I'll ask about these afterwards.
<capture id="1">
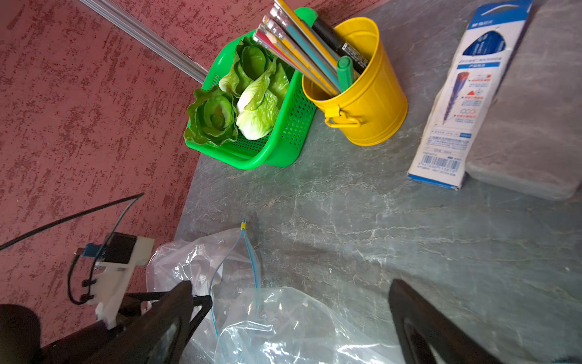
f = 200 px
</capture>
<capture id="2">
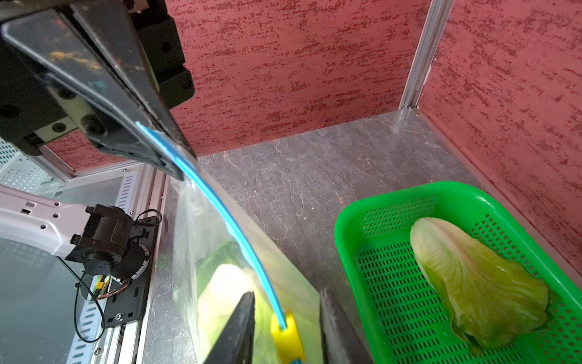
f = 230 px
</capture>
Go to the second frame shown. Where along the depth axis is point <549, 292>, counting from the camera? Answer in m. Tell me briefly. About 0.29 m from the camera.
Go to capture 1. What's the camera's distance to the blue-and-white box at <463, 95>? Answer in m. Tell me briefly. About 0.22 m from the camera.
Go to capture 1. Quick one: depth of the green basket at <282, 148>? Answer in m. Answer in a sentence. I'd say 0.33 m.
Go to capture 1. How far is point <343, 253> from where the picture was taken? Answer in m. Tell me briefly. 0.28 m, roughly.
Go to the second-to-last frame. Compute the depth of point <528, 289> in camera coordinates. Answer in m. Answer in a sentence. It's roughly 0.17 m from the lens.
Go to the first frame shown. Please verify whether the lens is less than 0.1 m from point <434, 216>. no
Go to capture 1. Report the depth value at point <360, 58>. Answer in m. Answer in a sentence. The depth is 0.25 m.
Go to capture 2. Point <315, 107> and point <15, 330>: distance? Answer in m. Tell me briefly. Roughly 0.78 m in a straight line.
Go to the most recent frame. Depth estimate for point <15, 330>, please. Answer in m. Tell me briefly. Close to 0.41 m.
